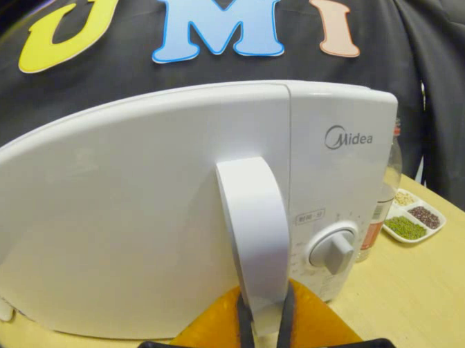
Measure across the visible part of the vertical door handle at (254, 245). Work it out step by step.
Actual size ~ 2.3 cm
Opposite edges: (233, 250), (289, 238)
Size in the image = sqrt((289 - 233)**2 + (250 - 238)**2) = 57 px
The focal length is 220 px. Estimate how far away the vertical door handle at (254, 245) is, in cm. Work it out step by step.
Distance = focal length * actual size / size in the image = 220 * 2.3 / 57 = 8.9 cm
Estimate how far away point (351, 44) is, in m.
0.556
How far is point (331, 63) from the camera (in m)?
0.577
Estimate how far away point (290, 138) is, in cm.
10.0
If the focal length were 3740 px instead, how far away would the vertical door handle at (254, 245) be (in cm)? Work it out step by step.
Distance = focal length * actual size / size in the image = 3740 * 2.3 / 57 = 150.9 cm
